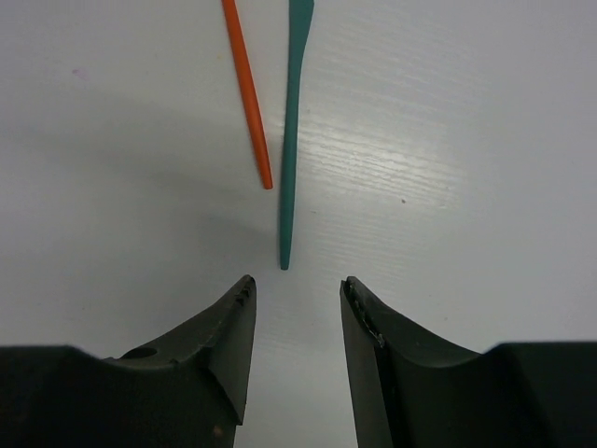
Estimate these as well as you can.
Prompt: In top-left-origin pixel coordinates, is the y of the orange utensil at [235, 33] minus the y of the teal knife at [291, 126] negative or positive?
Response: negative

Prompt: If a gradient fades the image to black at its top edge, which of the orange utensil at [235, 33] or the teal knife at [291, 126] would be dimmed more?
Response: the orange utensil

